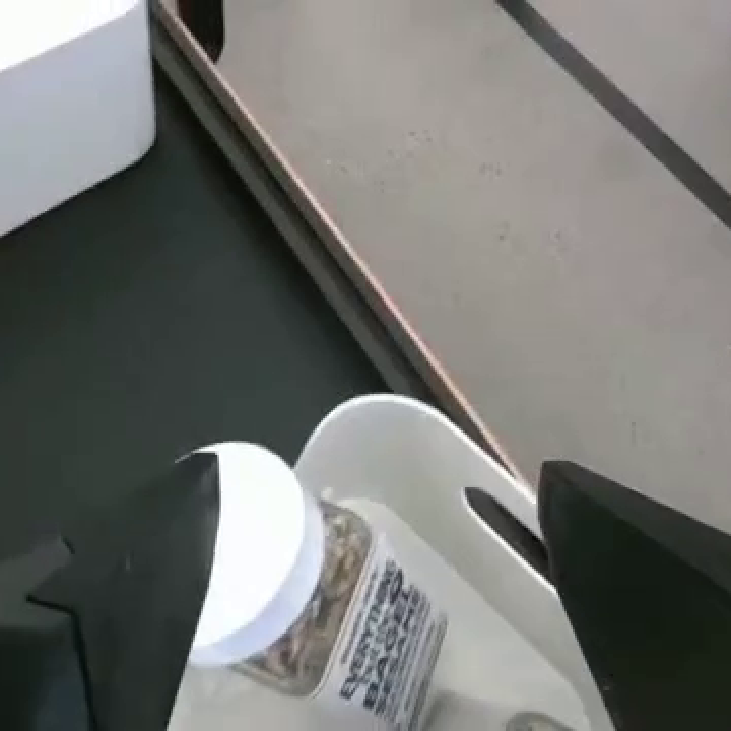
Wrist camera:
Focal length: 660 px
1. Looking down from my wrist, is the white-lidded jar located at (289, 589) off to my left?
Yes.
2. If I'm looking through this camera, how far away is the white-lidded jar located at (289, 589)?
11.6 cm.
